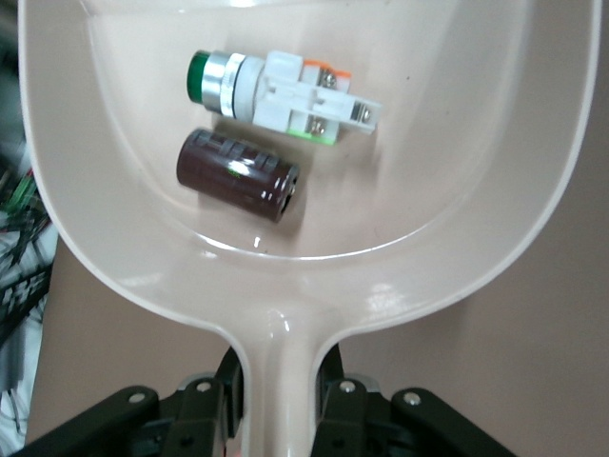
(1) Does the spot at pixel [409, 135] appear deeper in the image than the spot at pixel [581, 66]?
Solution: yes
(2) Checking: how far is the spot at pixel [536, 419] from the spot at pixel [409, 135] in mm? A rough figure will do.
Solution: 298 mm
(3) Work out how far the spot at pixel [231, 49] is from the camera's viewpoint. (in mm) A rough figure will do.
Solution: 189 mm
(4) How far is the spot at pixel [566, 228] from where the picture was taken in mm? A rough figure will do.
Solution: 318 mm
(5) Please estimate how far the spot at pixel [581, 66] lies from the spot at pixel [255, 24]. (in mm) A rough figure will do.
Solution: 149 mm
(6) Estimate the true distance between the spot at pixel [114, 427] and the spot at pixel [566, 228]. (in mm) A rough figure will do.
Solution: 358 mm
